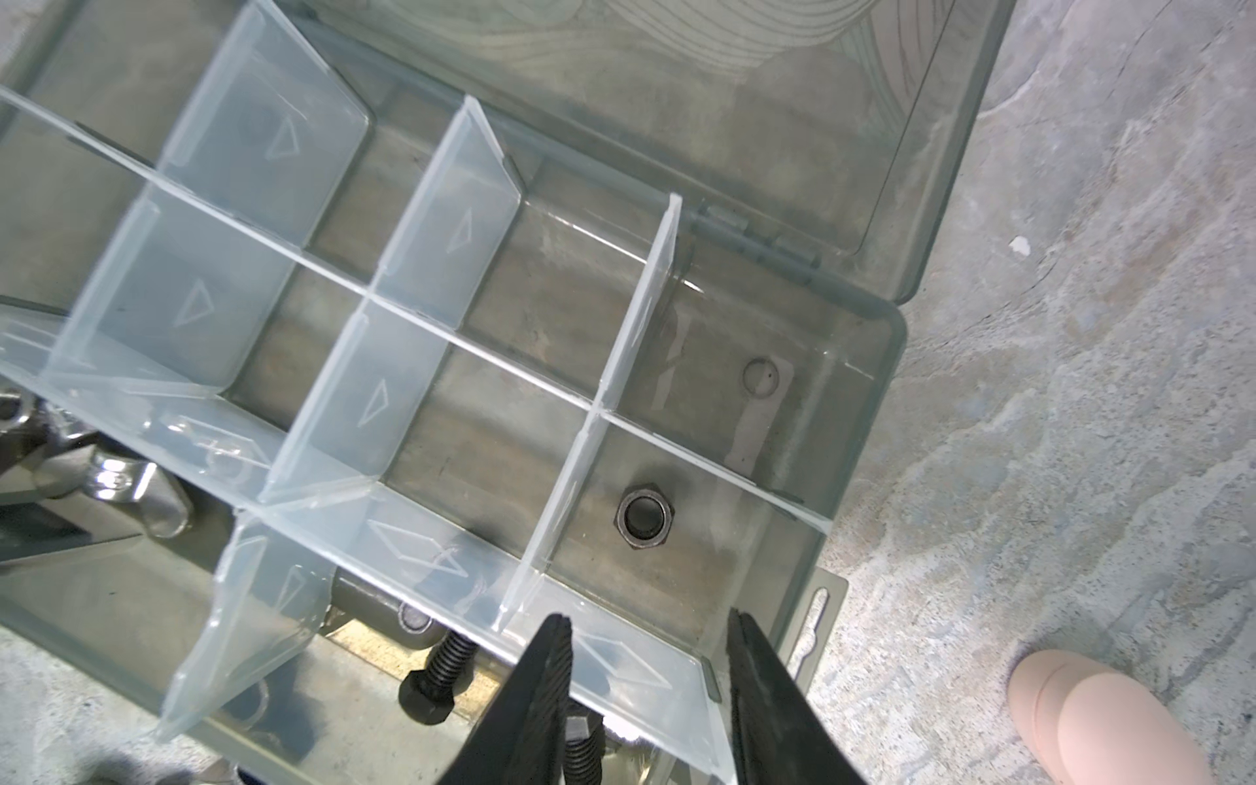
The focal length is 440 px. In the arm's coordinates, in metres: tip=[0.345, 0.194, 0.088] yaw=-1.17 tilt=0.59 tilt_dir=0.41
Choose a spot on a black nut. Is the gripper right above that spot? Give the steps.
Black nut: pixel (643, 513)
Spot straight below the gripper: (640, 555)
Offset right in the picture ≈ 0.001 m
Offset up in the picture ≈ 0.014 m
Picture right, in the arm's axes = (cos(yaw), sin(yaw)) = (cos(-1.17), sin(-1.17)) = (0.390, -0.921)
Picture up, in the arm's axes = (-sin(yaw), cos(yaw)) = (0.921, 0.390)
Move = offset right × picture right + offset up × picture up = 0.001 × (0.390, -0.921) + 0.014 × (0.921, 0.390) = (0.013, 0.005) m
New position = tip + move = (0.345, 0.194) + (0.013, 0.005) = (0.358, 0.199) m
Length of the move = √(0.013² + 0.005²) = 0.014 m
Lined up (within 0.02 m)? 0.014 < 0.02, so yes
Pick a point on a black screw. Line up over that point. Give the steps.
Black screw: pixel (425, 696)
Spot straight below the gripper: (640, 555)
Offset right in the picture ≈ -0.076 m
Offset up in the picture ≈ -0.043 m
Picture right, in the arm's axes = (cos(yaw), sin(yaw)) = (cos(-1.17), sin(-1.17)) = (0.390, -0.921)
Picture up, in the arm's axes = (-sin(yaw), cos(yaw)) = (0.921, 0.390)
Move = offset right × picture right + offset up × picture up = -0.076 × (0.390, -0.921) + (-0.043) × (0.921, 0.390) = (-0.069, 0.053) m
New position = tip + move = (0.345, 0.194) + (-0.069, 0.053) = (0.276, 0.247) m
Length of the move = √((-0.069)² + 0.053²) = 0.087 m
Already lined up (within 0.02 m)? 0.087 ≥ 0.02, so no
